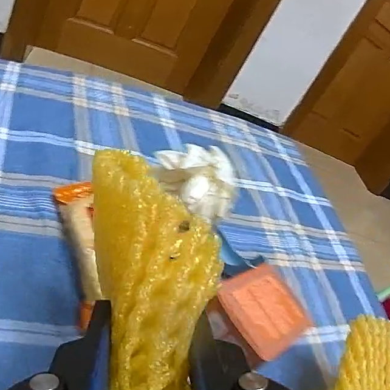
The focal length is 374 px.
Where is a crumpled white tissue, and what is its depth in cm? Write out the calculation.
Position in the image: (203, 176)
Edge pixels: (171, 149), (232, 204)
Apparent size = √((232 − 171)² + (204 − 149)²) = 82 px
True size ≈ 4.6 cm
Distance from the camera = focal length × true size ÷ apparent size = 374 × 4.6 ÷ 82 = 21.0 cm
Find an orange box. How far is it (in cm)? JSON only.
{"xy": [260, 310], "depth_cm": 17.3}
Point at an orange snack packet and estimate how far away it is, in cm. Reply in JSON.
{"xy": [81, 233], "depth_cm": 19.6}
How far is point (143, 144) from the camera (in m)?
0.309
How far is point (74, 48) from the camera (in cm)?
157.6
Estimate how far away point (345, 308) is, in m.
0.271
